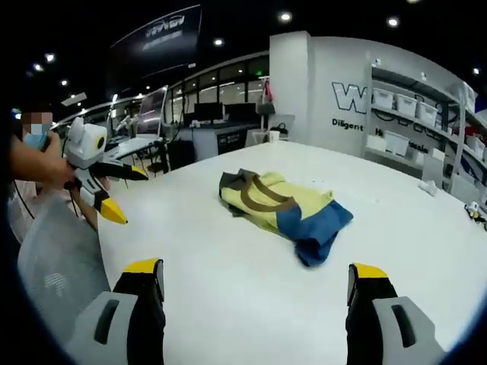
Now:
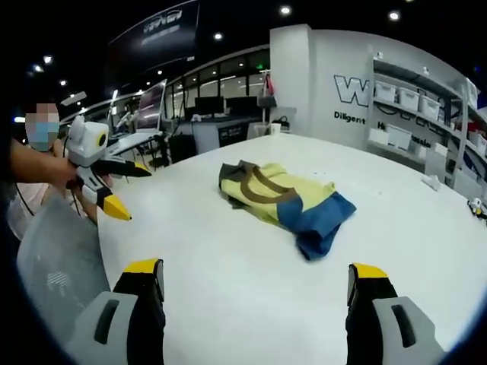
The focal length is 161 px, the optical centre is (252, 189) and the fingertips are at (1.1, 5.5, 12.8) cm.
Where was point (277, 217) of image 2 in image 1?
[276, 225]
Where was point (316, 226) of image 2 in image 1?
[314, 234]
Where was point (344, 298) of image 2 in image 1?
[343, 299]
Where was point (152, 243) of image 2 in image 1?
[151, 247]
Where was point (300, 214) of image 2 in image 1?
[299, 222]
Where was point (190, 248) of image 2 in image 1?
[190, 253]
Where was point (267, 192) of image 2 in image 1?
[267, 200]
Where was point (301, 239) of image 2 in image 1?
[300, 246]
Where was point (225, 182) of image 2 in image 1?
[225, 191]
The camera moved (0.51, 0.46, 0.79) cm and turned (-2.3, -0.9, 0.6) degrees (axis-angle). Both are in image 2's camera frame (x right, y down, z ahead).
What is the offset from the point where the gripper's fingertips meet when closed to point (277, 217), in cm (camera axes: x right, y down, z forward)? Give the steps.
Match in image 1: (276, 225)
Lens distortion: small
Without the rotation = (276, 225) rotated by (2.3, 0.9, -0.6) degrees = (279, 218)
Parallax in x = 279 - 277 = 2 px, too small to triangulate
Depth: about 28.9 cm
Right of the camera: about 4.6 cm
Down from the camera: about 5.2 cm
Offset = (right, down, depth) - fingertips = (4.6, 5.2, 28.9) - (1.1, 5.5, 12.8) = (3.5, -0.3, 16.1) cm
If I closed now, would that point be between the fingertips? no
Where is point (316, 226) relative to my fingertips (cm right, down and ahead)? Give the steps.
Match in image 1: (314, 234)
Lens distortion: small
Without the rotation = (314, 234) rotated by (2.3, 0.9, -0.6) degrees = (317, 227)
Parallax in x = 317 - 316 = 1 px, too small to triangulate
Depth: about 22.9 cm
Right of the camera: about 9.8 cm
Down from the camera: about 5.7 cm
Offset = (right, down, depth) - fingertips = (9.8, 5.7, 22.9) - (1.1, 5.5, 12.8) = (8.7, 0.2, 10.1) cm
If I closed now, would that point be between the fingertips? no
